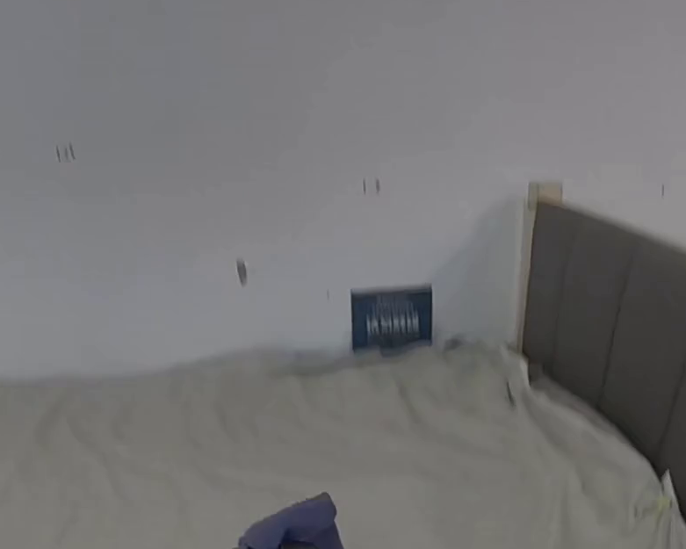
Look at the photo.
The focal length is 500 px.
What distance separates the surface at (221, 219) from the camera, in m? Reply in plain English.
Roughly 0.971 m from the viewpoint.
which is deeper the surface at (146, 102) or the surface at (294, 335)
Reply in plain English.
The surface at (294, 335) lies farther out.
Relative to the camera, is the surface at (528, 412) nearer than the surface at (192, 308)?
yes
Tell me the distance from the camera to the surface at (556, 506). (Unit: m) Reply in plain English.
Looks like 0.528 m.
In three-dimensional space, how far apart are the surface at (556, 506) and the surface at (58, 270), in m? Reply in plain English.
My estimate is 1.003 m.
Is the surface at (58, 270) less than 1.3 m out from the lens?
yes
